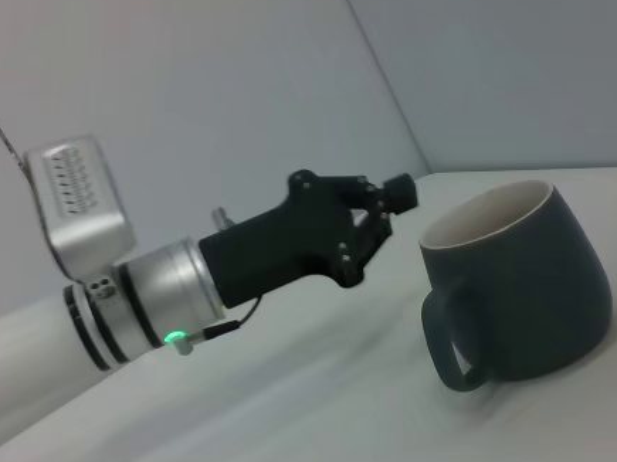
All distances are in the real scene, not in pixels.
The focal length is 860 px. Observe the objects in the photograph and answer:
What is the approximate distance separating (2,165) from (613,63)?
551 mm

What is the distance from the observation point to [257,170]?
92.2 centimetres

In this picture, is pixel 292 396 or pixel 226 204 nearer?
pixel 292 396

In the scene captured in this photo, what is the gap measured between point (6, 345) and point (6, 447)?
335 mm

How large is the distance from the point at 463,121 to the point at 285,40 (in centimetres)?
21.0

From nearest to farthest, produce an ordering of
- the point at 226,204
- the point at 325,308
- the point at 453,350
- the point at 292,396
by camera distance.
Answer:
1. the point at 453,350
2. the point at 292,396
3. the point at 325,308
4. the point at 226,204

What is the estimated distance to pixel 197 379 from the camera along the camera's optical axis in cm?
71.5

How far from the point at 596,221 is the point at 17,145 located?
0.53 meters

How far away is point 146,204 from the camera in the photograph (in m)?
0.88

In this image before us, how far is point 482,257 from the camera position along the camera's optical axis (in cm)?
45.0

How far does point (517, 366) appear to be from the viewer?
18.40 inches

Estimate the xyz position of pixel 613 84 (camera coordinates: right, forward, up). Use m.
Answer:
(0.232, 0.662, 0.112)

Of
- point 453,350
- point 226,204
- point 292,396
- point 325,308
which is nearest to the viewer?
point 453,350

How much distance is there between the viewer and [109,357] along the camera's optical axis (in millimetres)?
511

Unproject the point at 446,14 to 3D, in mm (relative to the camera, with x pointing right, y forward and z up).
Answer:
(126, 800, 198)

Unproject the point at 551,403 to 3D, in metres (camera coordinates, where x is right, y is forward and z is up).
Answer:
(0.125, 0.437, -0.089)

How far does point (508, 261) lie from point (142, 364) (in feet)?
1.55

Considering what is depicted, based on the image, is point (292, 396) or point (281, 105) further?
point (281, 105)

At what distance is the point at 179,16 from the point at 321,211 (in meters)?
0.43

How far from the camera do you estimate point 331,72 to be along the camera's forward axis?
0.95 m

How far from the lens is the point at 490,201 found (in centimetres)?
50.8

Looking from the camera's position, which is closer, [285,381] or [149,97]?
[285,381]

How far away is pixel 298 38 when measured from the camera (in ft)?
3.05
